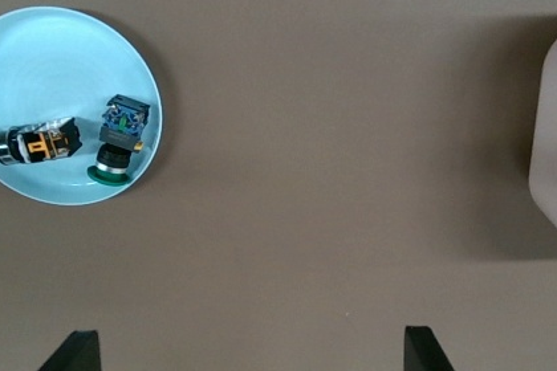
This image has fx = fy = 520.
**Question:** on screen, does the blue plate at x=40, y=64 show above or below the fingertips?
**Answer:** above

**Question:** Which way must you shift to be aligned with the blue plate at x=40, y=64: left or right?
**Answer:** left

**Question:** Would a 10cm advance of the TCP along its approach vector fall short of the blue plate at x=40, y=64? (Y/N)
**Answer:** Y

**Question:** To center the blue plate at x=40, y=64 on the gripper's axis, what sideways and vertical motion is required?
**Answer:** 21.5cm left, 10.8cm up

